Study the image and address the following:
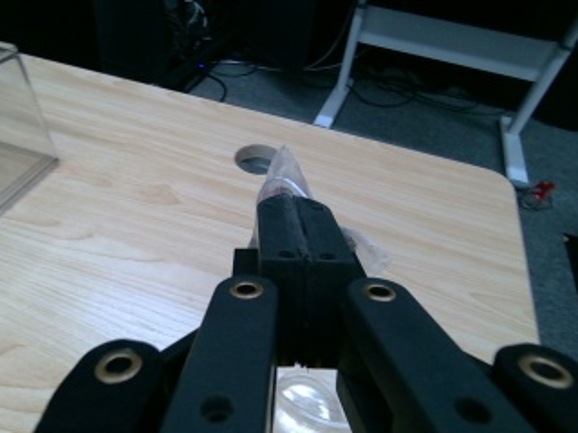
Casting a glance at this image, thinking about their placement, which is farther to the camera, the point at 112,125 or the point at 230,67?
the point at 230,67

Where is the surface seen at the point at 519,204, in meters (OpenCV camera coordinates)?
(0.833, -0.043, 1.492)

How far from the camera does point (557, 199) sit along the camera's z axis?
1545 mm

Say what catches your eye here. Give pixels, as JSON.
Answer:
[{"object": "thin clear film", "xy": [286, 175]}]

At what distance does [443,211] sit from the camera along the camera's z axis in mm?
381

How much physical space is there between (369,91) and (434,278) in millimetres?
1792

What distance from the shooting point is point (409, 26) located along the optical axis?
65.09 inches

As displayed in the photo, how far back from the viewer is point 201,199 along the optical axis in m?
0.350

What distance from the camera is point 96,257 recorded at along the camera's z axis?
291 mm

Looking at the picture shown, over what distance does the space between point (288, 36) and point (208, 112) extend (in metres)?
1.342

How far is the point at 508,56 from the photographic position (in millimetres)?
1614

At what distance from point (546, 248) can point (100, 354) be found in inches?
61.03

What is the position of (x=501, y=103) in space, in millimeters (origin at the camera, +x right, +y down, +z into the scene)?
(1035, -554, 2006)

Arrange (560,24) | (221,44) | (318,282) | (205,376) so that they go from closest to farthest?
1. (205,376)
2. (318,282)
3. (560,24)
4. (221,44)

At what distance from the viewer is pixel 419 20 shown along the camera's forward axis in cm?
163.1

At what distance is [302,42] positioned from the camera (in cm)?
156.7

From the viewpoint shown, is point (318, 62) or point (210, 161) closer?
point (210, 161)

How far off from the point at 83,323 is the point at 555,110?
2274 millimetres
